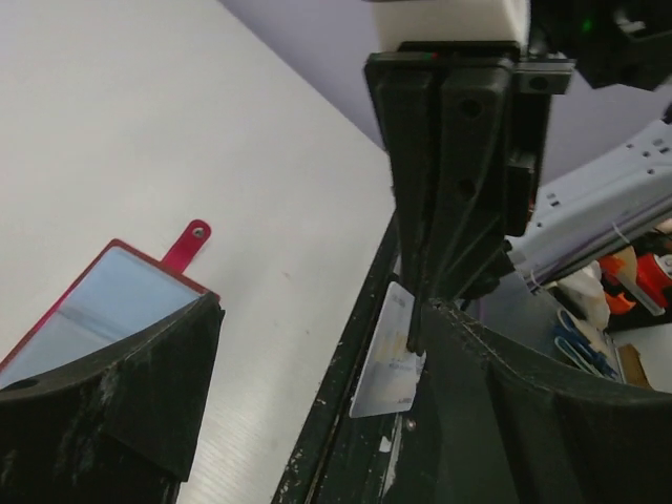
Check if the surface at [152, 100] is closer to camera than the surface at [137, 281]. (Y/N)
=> N
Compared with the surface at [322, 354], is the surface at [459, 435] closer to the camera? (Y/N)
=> Y
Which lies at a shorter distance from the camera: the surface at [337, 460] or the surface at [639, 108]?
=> surface at [337, 460]
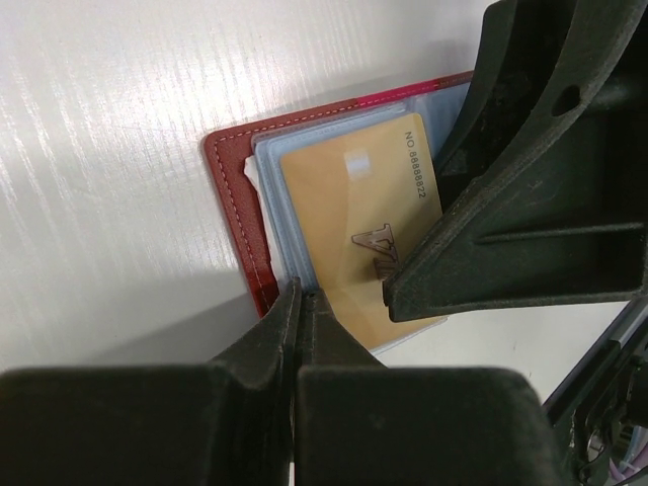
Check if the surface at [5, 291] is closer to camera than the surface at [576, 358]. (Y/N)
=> Y
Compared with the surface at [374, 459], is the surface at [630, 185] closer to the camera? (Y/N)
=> N
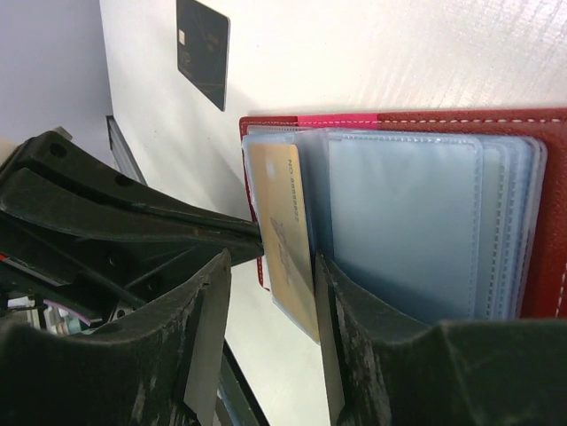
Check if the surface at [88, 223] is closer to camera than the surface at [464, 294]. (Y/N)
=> N
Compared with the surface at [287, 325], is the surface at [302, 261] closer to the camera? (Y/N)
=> Y
